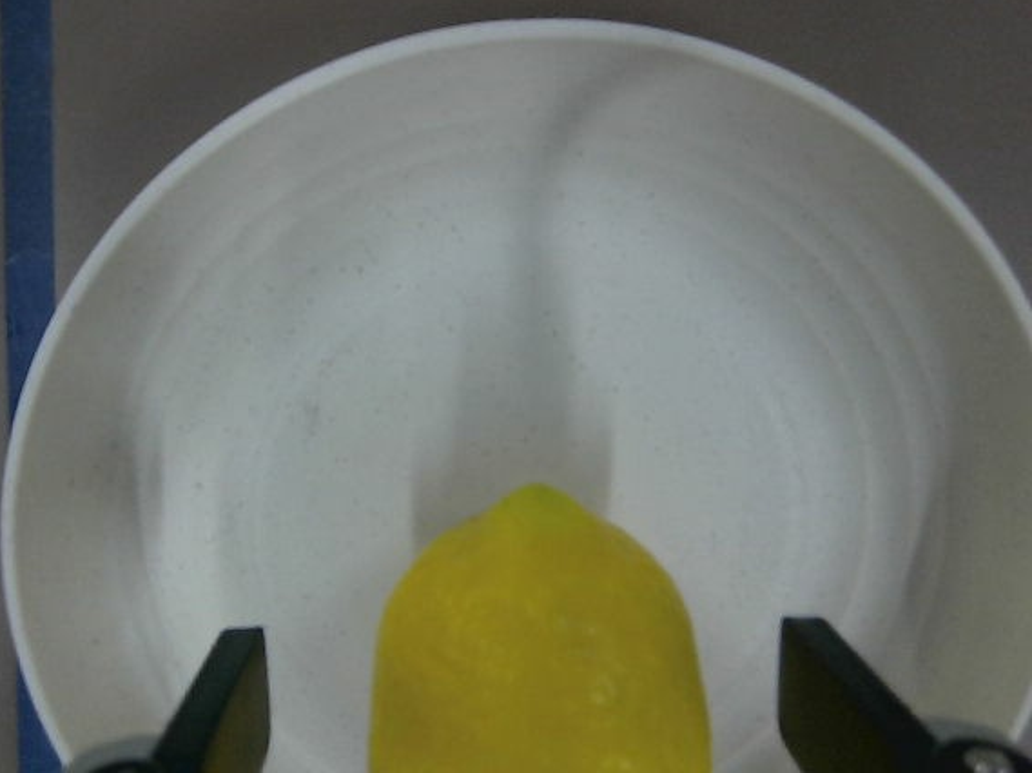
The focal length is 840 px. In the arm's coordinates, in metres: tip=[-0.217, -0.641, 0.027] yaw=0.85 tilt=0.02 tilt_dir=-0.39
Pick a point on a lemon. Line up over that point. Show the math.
Lemon: at (537, 650)
Going straight down, the gripper lands at: (517, 641)
Offset right in the picture ~ 0.001 m
Offset up in the picture ~ 0.016 m
Picture right, in the arm's axes = (cos(yaw), sin(yaw)) = (cos(0.85), sin(0.85)) = (0.660, 0.751)
Picture up, in the arm's axes = (-sin(yaw), cos(yaw)) = (-0.751, 0.660)
Move = offset right * picture right + offset up * picture up = 0.001 * (0.660, 0.751) + 0.016 * (-0.751, 0.660) = (-0.011, 0.011) m
New position = tip + move = (-0.217, -0.641) + (-0.011, 0.011) = (-0.228, -0.630) m
Distance to move = sqrt((-0.011)**2 + 0.011**2) = 0.016 m
Lined up before moving (within 0.02 m)? 0.016 < 0.02, so yes
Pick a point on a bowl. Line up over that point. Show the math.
Bowl: at (603, 260)
Going straight down, the gripper lands at: (517, 641)
Offset right in the picture ~ 0.019 m
Offset up in the picture ~ 0.071 m
Picture right, in the arm's axes = (cos(yaw), sin(yaw)) = (cos(0.85), sin(0.85)) = (0.660, 0.751)
Picture up, in the arm's axes = (-sin(yaw), cos(yaw)) = (-0.751, 0.660)
Move = offset right * picture right + offset up * picture up = 0.019 * (0.660, 0.751) + 0.071 * (-0.751, 0.660) = (-0.041, 0.061) m
New position = tip + move = (-0.217, -0.641) + (-0.041, 0.061) = (-0.258, -0.580) m
Distance to move = sqrt((-0.041)**2 + 0.061**2) = 0.073 m
Lined up before moving (within 0.02 m)? 0.073 >= 0.02, so no
